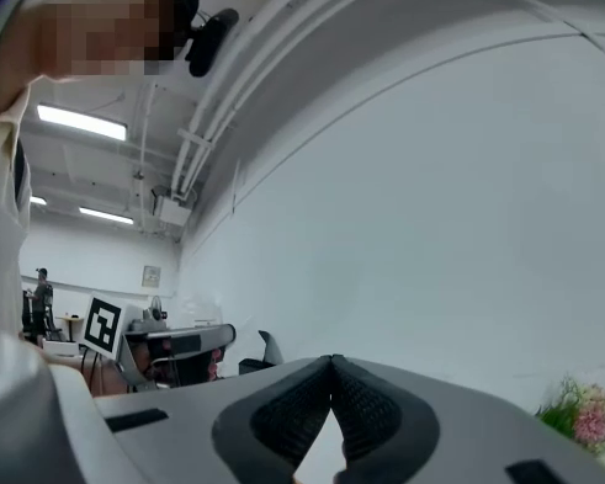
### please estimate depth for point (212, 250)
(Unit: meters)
1.946 m

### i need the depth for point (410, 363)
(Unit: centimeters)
36.6 cm

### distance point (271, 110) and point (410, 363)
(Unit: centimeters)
222.4 cm

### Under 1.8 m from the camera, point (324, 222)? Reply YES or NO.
YES

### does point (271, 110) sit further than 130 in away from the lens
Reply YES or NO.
NO

